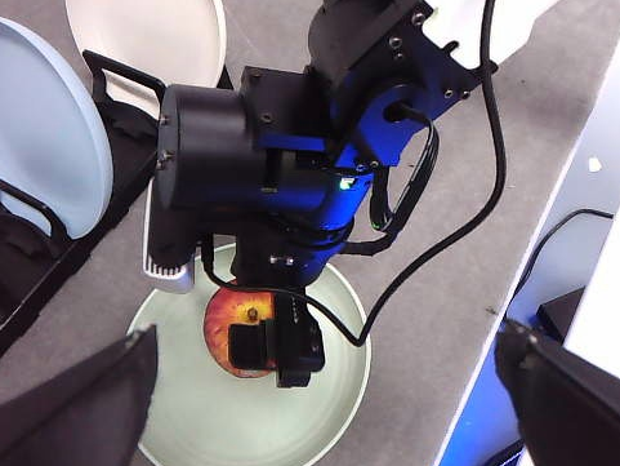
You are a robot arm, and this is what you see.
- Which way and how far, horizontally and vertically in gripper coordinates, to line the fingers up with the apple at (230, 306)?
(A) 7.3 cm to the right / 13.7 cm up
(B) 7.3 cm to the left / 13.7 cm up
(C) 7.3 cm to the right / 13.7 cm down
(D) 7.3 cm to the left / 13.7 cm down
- (D) 7.3 cm to the left / 13.7 cm down
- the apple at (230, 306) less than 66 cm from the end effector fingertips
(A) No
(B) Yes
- (B) Yes
